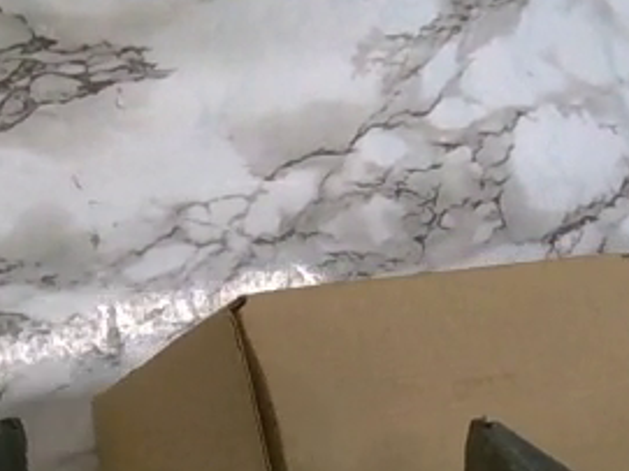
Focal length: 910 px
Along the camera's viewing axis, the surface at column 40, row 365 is twenty-five centimetres out.
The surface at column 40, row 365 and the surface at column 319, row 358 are eleven centimetres apart.
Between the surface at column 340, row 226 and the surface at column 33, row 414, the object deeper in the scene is the surface at column 340, row 226.
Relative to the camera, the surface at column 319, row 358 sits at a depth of eighteen centimetres.
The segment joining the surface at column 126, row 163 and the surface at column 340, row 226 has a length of eight centimetres.
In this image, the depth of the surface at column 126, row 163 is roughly twenty-eight centimetres.
